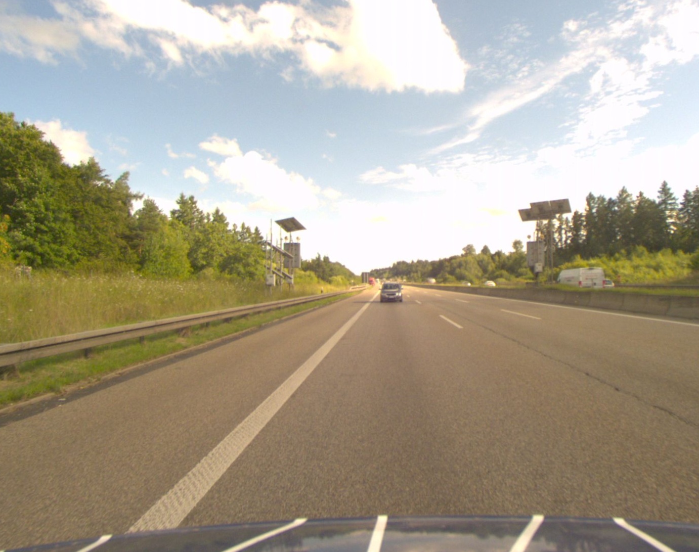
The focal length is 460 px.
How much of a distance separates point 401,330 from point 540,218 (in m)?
25.1

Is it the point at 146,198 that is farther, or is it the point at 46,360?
the point at 146,198

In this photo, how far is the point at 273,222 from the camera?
31896 millimetres

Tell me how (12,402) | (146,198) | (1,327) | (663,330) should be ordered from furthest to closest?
(146,198)
(663,330)
(1,327)
(12,402)

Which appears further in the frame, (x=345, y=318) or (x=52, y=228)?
(x=52, y=228)

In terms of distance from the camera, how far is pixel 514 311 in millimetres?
22939

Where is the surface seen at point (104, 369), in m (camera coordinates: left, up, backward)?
(4.58, -1.78, -9.08)

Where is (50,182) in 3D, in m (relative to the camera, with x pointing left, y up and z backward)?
(32.36, 10.12, -53.44)

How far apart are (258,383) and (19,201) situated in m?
55.6

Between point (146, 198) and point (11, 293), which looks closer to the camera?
point (11, 293)

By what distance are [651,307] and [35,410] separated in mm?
20240

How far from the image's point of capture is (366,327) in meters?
17.2

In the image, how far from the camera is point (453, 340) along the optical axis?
41.8 feet

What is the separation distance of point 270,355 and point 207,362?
4.82 ft

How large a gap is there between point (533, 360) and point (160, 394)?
23.0 feet

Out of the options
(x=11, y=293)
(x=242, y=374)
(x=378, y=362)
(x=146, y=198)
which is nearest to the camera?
(x=242, y=374)

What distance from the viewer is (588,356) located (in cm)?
942

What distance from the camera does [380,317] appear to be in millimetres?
21315

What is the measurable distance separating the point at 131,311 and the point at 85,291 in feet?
7.00

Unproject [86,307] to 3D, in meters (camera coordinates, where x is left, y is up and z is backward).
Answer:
(8.36, -1.03, -15.53)

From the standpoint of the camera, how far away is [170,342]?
41.4 feet

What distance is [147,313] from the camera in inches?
709

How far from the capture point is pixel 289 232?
3894 cm
